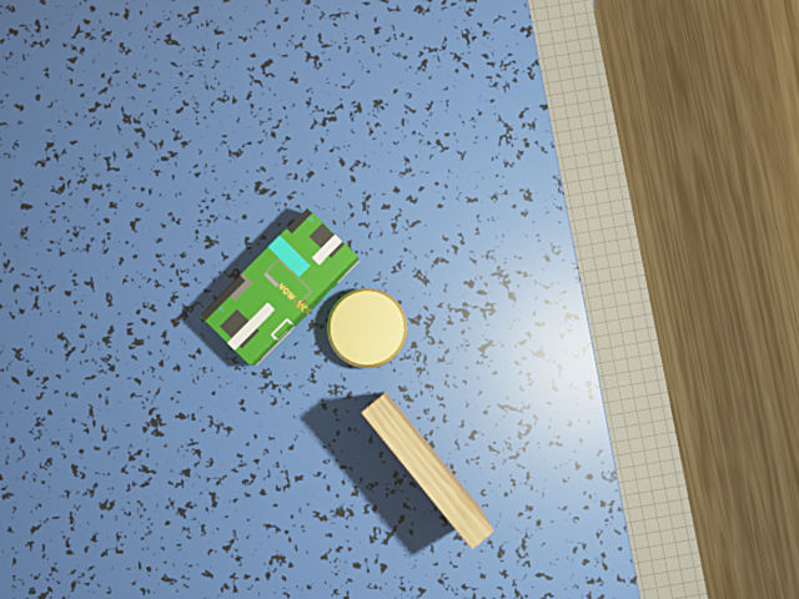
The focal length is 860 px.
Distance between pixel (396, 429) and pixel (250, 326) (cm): 19.8 cm
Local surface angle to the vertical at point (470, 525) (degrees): 90 deg
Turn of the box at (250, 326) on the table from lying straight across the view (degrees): 46 deg
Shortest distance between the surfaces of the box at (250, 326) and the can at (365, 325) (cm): 1.6 cm
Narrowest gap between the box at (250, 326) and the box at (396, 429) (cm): 11.7 cm
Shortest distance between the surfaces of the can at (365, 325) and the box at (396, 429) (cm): 2.8 cm
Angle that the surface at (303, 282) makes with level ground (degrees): 0 deg
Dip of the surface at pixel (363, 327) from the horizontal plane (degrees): 0 deg
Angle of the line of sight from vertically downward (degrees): 5 deg
